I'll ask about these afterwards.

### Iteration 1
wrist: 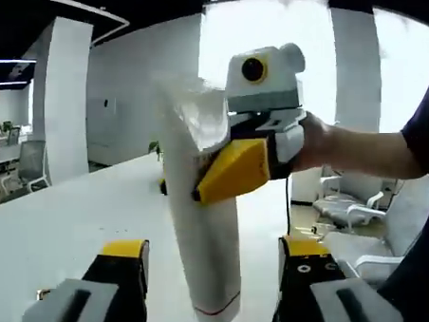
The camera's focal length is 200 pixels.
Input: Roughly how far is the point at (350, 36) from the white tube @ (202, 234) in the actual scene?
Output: 2.74 m
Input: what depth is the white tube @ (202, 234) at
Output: 0.09 m
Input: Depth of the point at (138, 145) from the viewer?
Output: 3.03 m

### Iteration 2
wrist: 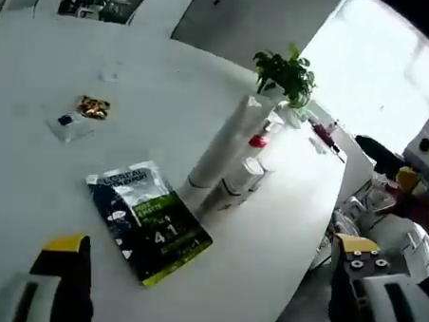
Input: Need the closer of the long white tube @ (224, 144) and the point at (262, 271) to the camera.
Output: the long white tube @ (224, 144)
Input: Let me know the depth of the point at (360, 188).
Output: 1.91 m
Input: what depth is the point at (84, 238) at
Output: 0.10 m
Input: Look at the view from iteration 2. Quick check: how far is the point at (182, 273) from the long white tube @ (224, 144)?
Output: 0.17 m
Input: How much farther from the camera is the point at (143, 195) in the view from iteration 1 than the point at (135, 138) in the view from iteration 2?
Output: 0.56 m
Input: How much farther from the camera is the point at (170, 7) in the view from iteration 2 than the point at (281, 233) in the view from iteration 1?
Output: 1.55 m
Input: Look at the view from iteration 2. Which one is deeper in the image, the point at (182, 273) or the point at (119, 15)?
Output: the point at (119, 15)
